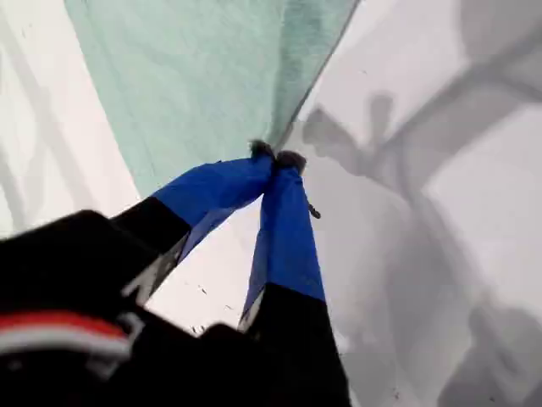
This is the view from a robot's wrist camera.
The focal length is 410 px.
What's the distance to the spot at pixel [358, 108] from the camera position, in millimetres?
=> Its depth is about 169 mm.
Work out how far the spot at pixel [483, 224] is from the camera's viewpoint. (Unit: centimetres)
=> Depth: 15.2 cm.
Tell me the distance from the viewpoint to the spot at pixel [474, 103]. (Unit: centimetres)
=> Estimated at 14.4 cm.
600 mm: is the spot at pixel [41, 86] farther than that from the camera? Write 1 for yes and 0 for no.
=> 0
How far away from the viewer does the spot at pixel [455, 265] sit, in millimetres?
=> Looks like 162 mm.
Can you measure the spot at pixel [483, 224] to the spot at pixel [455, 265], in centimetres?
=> About 2.0 cm apart.
